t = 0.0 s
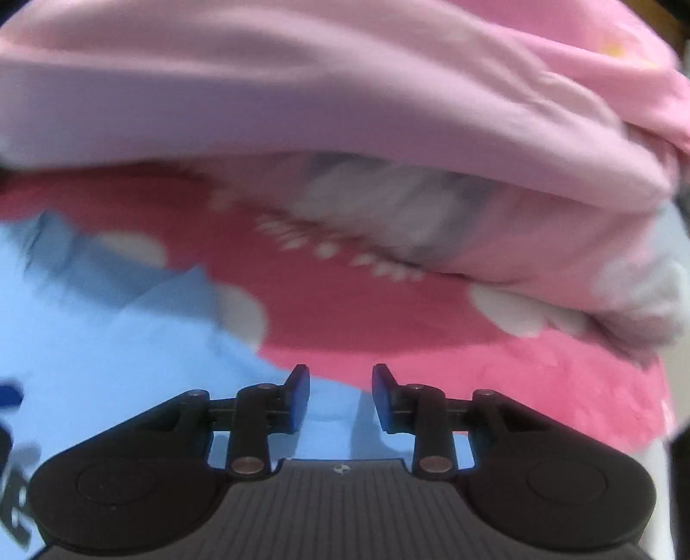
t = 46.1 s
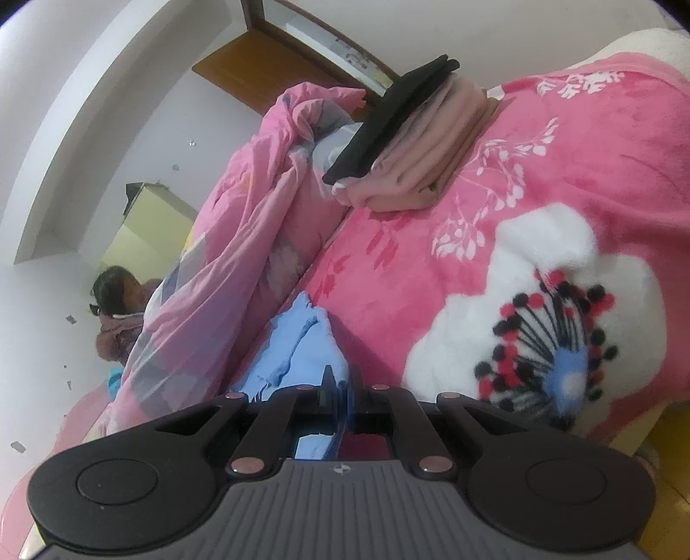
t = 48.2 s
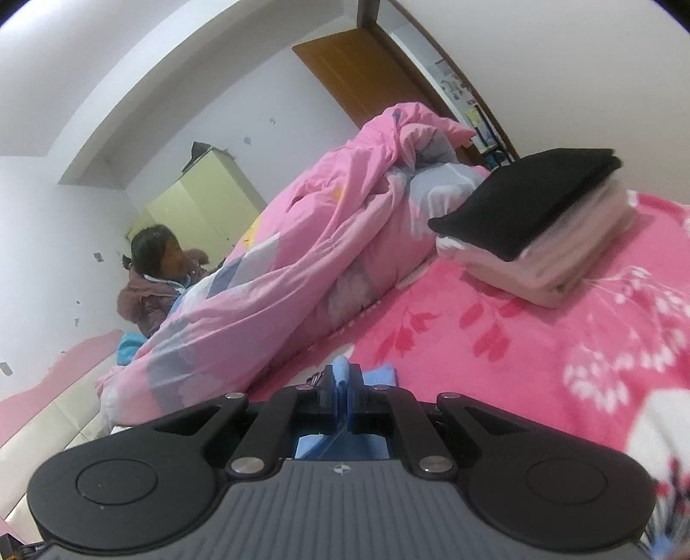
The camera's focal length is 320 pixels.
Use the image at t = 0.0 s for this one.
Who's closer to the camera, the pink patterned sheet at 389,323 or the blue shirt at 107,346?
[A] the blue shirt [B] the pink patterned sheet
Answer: A
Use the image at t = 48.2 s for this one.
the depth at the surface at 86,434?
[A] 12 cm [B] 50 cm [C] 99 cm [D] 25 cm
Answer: C
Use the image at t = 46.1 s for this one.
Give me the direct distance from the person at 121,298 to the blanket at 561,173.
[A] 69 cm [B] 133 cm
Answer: B
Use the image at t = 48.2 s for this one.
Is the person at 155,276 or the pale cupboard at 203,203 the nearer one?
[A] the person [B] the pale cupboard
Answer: A
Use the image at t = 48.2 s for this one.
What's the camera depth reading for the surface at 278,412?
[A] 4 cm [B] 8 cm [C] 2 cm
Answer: B
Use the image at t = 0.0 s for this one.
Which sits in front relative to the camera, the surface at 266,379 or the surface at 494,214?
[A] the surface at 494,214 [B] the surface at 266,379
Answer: B
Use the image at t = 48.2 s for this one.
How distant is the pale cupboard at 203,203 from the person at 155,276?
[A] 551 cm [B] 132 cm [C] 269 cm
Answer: B
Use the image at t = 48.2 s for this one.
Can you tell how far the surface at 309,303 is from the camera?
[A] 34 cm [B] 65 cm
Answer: B
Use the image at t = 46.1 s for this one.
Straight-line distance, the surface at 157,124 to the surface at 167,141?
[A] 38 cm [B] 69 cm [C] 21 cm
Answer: C
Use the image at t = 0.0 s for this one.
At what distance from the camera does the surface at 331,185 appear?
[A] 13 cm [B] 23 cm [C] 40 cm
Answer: B
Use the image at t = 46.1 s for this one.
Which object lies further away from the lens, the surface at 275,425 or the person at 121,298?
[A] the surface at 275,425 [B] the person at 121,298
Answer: B
